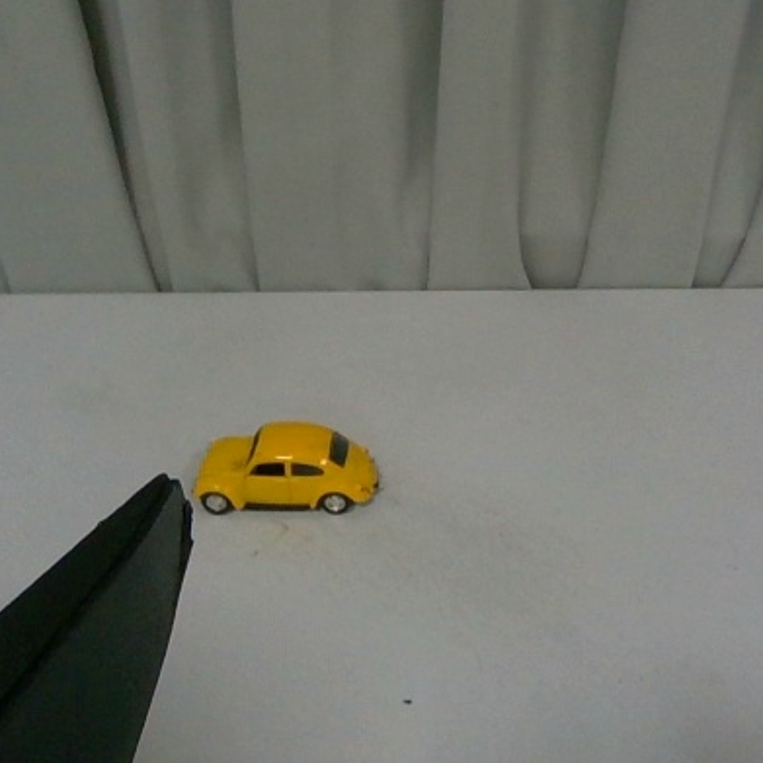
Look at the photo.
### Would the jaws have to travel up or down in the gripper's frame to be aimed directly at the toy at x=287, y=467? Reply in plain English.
Move the gripper down.

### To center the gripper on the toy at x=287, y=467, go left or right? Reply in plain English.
left

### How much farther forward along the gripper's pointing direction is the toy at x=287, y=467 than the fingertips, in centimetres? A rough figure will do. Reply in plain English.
Around 25 centimetres forward.

